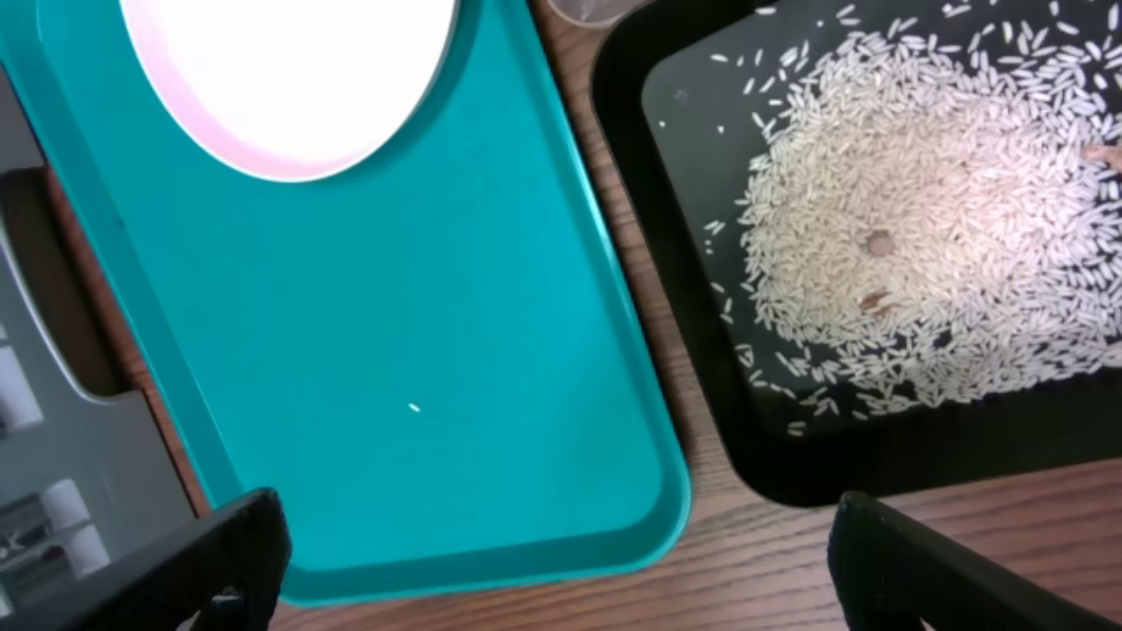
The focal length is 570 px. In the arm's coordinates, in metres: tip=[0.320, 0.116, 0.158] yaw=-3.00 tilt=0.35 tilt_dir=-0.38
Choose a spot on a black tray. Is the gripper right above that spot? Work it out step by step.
Black tray: pixel (1045, 428)
Going straight down, the gripper lands at: (670, 311)
Error right in the picture ≈ 0.132 m
Error up in the picture ≈ -0.030 m
Picture right, in the arm's axes = (cos(yaw), sin(yaw)) = (cos(-3.00), sin(-3.00)) = (-0.990, -0.141)
Picture up, in the arm's axes = (-sin(yaw), cos(yaw)) = (0.141, -0.990)
Move = error right × picture right + error up × picture up = 0.132 × (-0.990, -0.141) + (-0.030) × (0.141, -0.990) = (-0.135, 0.011) m
Goal = tip + move = (0.320, 0.116) + (-0.135, 0.011) = (0.185, 0.127) m
Distance to move = √((-0.135)² + 0.011²) = 0.135 m
Lined up (within 0.02 m)? 0.135 ≥ 0.02, so no
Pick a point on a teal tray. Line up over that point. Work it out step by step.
Teal tray: pixel (363, 295)
Going straight down, the gripper lands at: (670, 311)
Error right in the picture ≈ -0.161 m
Error up in the picture ≈ -0.009 m (measured in the arm's xy plane; from this camera angle, the point appears above the landing spot)
Picture right, in the arm's axes = (cos(yaw), sin(yaw)) = (cos(-3.00), sin(-3.00)) = (-0.990, -0.141)
Picture up, in the arm's axes = (-sin(yaw), cos(yaw)) = (0.141, -0.990)
Move = error right × picture right + error up × picture up = -0.161 × (-0.990, -0.141) + (-0.009) × (0.141, -0.990) = (0.158, 0.032) m
Goal = tip + move = (0.320, 0.116) + (0.158, 0.032) = (0.478, 0.148) m
Distance to move = √(0.158² + 0.032²) = 0.161 m
Lined up to begin with (within 0.02 m)? 0.161 ≥ 0.02, so no
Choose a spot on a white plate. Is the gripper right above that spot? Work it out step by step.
White plate: pixel (290, 79)
Going straight down, the gripper lands at: (670, 311)
Error right in the picture ≈ -0.190 m
Error up in the picture ≈ 0.098 m
Picture right, in the arm's axes = (cos(yaw), sin(yaw)) = (cos(-3.00), sin(-3.00)) = (-0.990, -0.141)
Picture up, in the arm's axes = (-sin(yaw), cos(yaw)) = (0.141, -0.990)
Move = error right × picture right + error up × picture up = -0.190 × (-0.990, -0.141) + 0.098 × (0.141, -0.990) = (0.202, -0.070) m
Goal = tip + move = (0.320, 0.116) + (0.202, -0.070) = (0.522, 0.046) m
Distance to move = √(0.202² + (-0.070)²) = 0.214 m
Lined up (within 0.02 m)? 0.214 ≥ 0.02, so no
